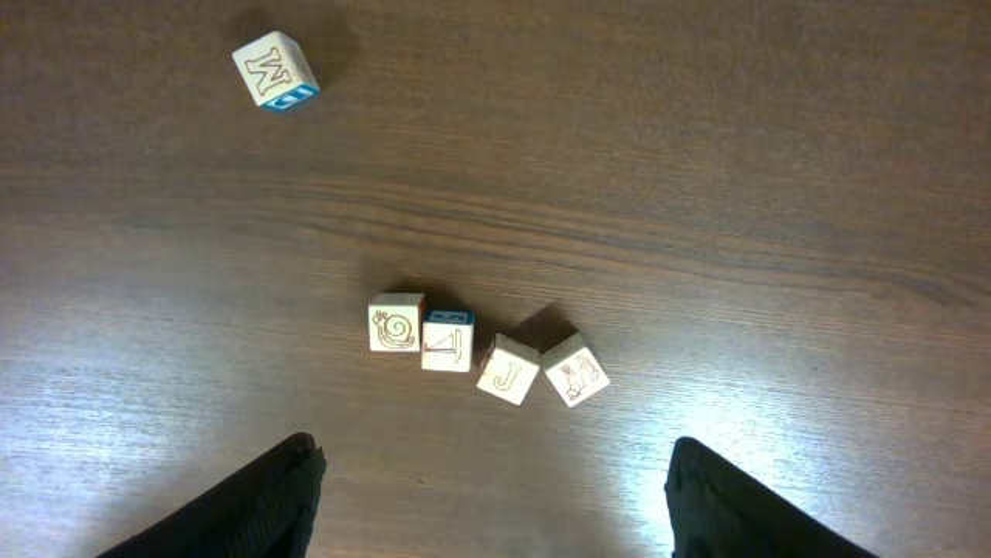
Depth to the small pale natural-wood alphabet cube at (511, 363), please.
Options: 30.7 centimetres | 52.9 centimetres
30.7 centimetres
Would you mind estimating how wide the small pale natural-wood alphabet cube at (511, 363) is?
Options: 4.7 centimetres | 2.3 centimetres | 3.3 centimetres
3.3 centimetres
